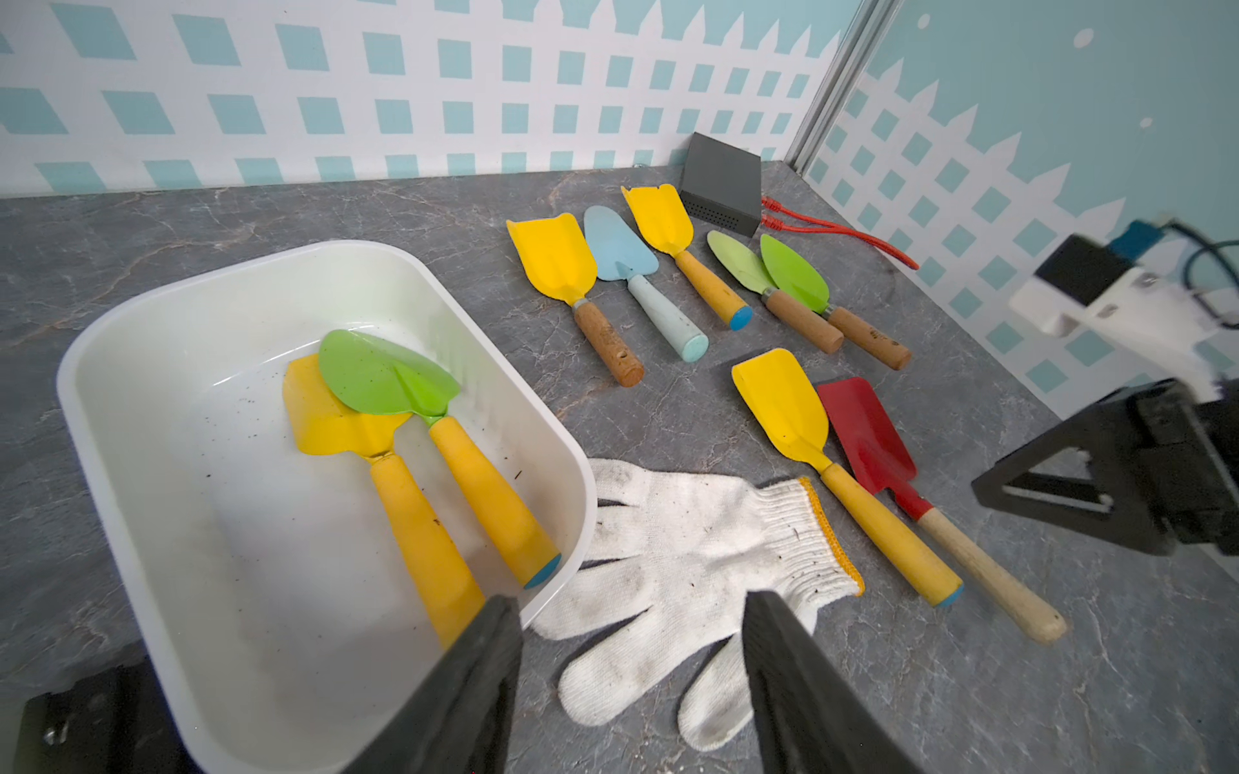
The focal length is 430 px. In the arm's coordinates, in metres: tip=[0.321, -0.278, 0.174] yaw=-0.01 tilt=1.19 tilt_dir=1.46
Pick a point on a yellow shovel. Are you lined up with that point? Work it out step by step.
Yellow shovel: pixel (402, 496)
Where the gripper would land if lowered vertically: (552, 705)
Gap right in the image ~ -0.091 m
Gap up in the image ~ 0.080 m
Image right, in the arm's axes = (cos(yaw), sin(yaw)) = (cos(-0.01), sin(-0.01)) = (1.000, -0.010)
Image up, in the arm's axes = (-sin(yaw), cos(yaw)) = (0.010, 1.000)
Move = gap right * image right + gap up * image up = -0.091 * (1.000, -0.010) + 0.080 * (0.010, 1.000) = (-0.090, 0.081) m
New position = tip + move = (0.321, -0.278) + (-0.090, 0.081) = (0.231, -0.197) m
Distance to move = sqrt((-0.090)**2 + 0.081**2) = 0.121 m
Lined up (within 0.02 m)? 0.121 >= 0.02, so no
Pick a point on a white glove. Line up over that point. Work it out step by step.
White glove: pixel (684, 536)
Where the gripper would land if lowered vertically: (552, 705)
Gap right in the image ~ 0.074 m
Gap up in the image ~ 0.084 m
Image right, in the arm's axes = (cos(yaw), sin(yaw)) = (cos(-0.01), sin(-0.01)) = (1.000, -0.010)
Image up, in the arm's axes = (-sin(yaw), cos(yaw)) = (0.010, 1.000)
Move = gap right * image right + gap up * image up = 0.074 * (1.000, -0.010) + 0.084 * (0.010, 1.000) = (0.075, 0.083) m
New position = tip + move = (0.321, -0.278) + (0.075, 0.083) = (0.396, -0.195) m
Distance to move = sqrt(0.075**2 + 0.083**2) = 0.112 m
Lined up before the move (within 0.02 m)? 0.112 >= 0.02, so no
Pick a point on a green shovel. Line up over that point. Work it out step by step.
Green shovel: pixel (386, 375)
Where the gripper would land if lowered vertically: (552, 705)
Gap right in the image ~ -0.119 m
Gap up in the image ~ 0.149 m
Image right, in the arm's axes = (cos(yaw), sin(yaw)) = (cos(-0.01), sin(-0.01)) = (1.000, -0.010)
Image up, in the arm's axes = (-sin(yaw), cos(yaw)) = (0.010, 1.000)
Move = gap right * image right + gap up * image up = -0.119 * (1.000, -0.010) + 0.149 * (0.010, 1.000) = (-0.118, 0.150) m
New position = tip + move = (0.321, -0.278) + (-0.118, 0.150) = (0.203, -0.128) m
Distance to move = sqrt((-0.118)**2 + 0.150**2) = 0.191 m
Lined up before the move (within 0.02 m)? 0.191 >= 0.02, so no
